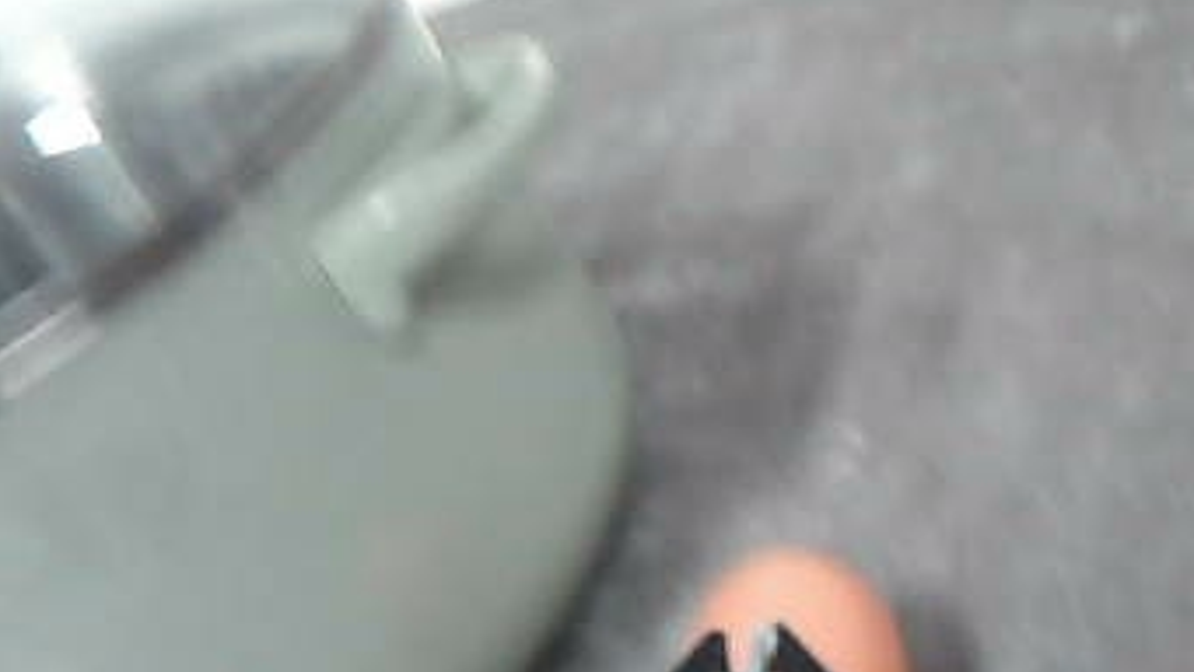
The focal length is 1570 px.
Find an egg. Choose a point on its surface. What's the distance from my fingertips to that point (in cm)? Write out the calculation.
Where the fingertips would meet: at (747, 670), depth ≈ 13.4 cm
Egg: at (803, 589), depth ≈ 29.6 cm
Ahead = object depth − fingertip depth = 29.6 − 13.4 = 16.2 cm
Right of the fingertips ≈ 1.0 cm
Down from the fingertips ≈ 1.6 cm
Straight-line distance = √(ahead² + right² + down²) = √(16.2² + 1.0² + 1.6²) = 16.3 cm
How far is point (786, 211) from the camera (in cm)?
50.3
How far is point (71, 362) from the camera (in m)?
0.27
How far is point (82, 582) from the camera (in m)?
0.28
